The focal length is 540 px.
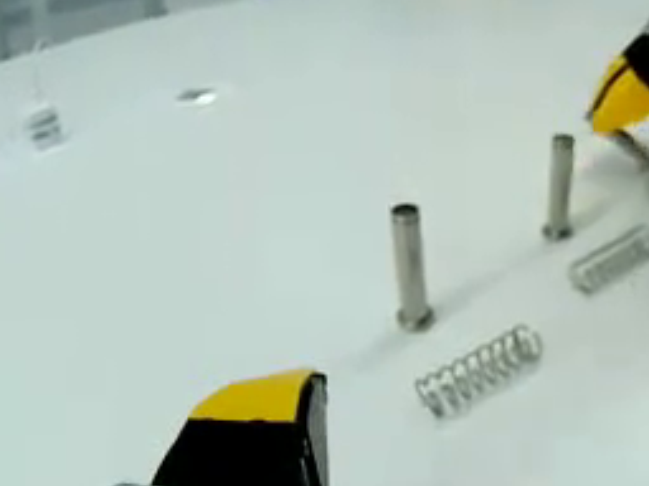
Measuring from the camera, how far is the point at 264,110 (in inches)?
19.14

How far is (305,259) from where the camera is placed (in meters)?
0.293

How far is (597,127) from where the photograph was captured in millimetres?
288

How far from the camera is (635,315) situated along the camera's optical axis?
21.4 cm

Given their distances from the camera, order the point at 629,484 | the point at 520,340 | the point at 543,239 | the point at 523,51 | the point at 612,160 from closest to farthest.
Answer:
1. the point at 629,484
2. the point at 520,340
3. the point at 543,239
4. the point at 612,160
5. the point at 523,51

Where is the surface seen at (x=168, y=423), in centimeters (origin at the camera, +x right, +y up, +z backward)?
(-7.0, -7.6, -21.2)

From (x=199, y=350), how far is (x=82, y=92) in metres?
0.494

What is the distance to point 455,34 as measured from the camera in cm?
65.8

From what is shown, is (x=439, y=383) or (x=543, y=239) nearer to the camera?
(x=439, y=383)

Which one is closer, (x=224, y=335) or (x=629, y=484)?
(x=629, y=484)

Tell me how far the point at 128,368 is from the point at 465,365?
153 mm

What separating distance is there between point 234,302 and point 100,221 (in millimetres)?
142

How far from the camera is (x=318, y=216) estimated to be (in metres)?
0.326

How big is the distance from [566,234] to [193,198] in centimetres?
24.0

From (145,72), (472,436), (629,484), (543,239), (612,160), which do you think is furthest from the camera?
(145,72)

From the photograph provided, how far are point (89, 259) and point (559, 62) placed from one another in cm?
50.6

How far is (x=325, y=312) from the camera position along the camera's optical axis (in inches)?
10.05

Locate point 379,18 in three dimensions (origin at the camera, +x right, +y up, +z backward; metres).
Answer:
(0.072, 0.341, -0.775)

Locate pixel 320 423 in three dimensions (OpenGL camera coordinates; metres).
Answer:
(-0.003, -0.040, -0.116)

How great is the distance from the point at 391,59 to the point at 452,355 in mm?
441

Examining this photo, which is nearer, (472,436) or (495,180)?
(472,436)

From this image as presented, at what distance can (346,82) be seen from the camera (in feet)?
1.726

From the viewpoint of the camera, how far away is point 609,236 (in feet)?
0.865
